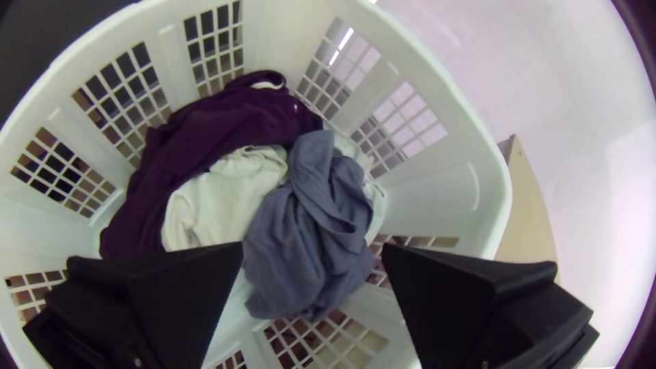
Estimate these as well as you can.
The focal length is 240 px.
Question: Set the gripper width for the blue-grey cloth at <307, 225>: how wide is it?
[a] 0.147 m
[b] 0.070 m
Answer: [a]

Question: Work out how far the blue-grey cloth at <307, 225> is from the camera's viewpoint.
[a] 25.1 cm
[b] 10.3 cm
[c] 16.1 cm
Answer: [a]

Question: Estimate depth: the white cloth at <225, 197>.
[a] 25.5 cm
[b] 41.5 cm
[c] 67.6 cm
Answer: [a]

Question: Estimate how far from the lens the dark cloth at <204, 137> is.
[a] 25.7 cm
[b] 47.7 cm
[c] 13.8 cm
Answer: [a]

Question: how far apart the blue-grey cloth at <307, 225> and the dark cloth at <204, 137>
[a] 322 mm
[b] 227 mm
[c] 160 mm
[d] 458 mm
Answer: [c]

